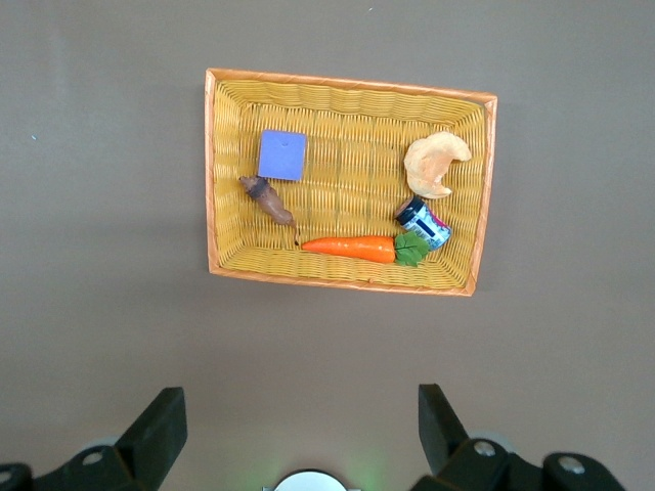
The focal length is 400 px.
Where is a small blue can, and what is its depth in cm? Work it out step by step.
Location: (417, 219)
Opposite edges: (402, 204), (442, 243)
Size in pixels = sqrt((442 - 402)^2 + (243 - 204)^2) = 56 px
Physical size: about 8.2 cm
Distance = focal length * physical size / size in pixels = 400 * 8.2 / 56 = 58.6 cm
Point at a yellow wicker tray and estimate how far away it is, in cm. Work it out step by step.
Location: (360, 125)
Opposite edges: (206, 172), (489, 196)
Size in pixels = sqrt((489 - 206)^2 + (196 - 172)^2) = 284 px
Physical size: about 39.3 cm
Distance = focal length * physical size / size in pixels = 400 * 39.3 / 284 = 55.4 cm
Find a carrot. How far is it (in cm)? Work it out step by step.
Location: (374, 248)
Opposite edges: (304, 249), (394, 249)
Size in pixels = 394 - 304 = 90 px
Physical size: about 13.8 cm
Distance = focal length * physical size / size in pixels = 400 * 13.8 / 90 = 61.3 cm
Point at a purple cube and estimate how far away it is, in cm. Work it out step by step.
Location: (282, 147)
Opposite edges: (279, 178), (284, 132)
Size in pixels = sqrt((284 - 279)^2 + (178 - 132)^2) = 46 px
Physical size: about 6.3 cm
Distance = focal length * physical size / size in pixels = 400 * 6.3 / 46 = 54.8 cm
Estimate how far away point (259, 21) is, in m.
0.568
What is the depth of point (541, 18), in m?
0.565
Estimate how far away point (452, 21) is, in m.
0.567
